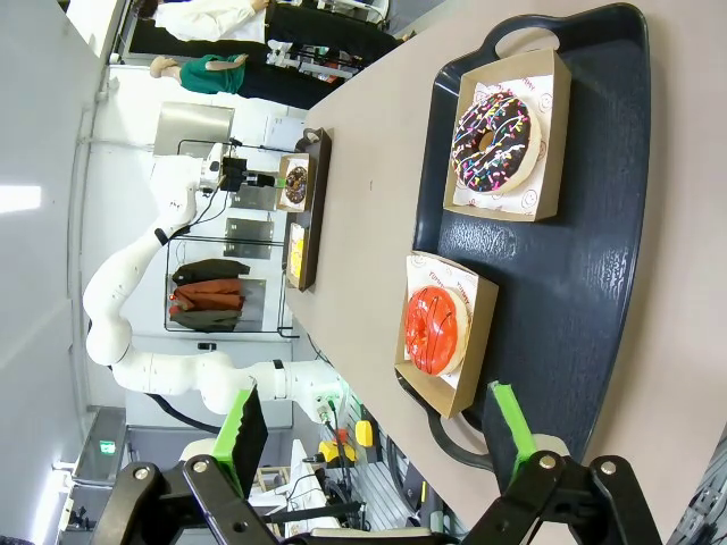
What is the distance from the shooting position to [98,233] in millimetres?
3647

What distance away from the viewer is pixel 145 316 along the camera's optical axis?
395.4cm

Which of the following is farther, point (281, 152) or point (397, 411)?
point (281, 152)

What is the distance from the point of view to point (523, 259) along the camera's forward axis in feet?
1.139

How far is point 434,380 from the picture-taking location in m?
0.430

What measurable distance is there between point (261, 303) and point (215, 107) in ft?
7.188

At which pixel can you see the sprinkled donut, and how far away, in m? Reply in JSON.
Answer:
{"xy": [491, 141], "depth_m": 0.333}

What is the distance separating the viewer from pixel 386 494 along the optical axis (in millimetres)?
864

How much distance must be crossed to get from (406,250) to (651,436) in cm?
39.7

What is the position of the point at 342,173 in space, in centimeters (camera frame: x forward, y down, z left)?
(81.7, -22.0, 4.4)

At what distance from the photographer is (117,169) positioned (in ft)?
11.928

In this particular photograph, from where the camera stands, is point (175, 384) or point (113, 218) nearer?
point (175, 384)

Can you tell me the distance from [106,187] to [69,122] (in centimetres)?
91.2

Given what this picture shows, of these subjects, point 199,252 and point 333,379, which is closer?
point 333,379

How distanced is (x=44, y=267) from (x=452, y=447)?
362.3 cm

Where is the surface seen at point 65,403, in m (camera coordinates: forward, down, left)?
(3.119, 1.171, 2.878)

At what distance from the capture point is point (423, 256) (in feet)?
1.458

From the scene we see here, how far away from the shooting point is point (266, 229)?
4.315 m
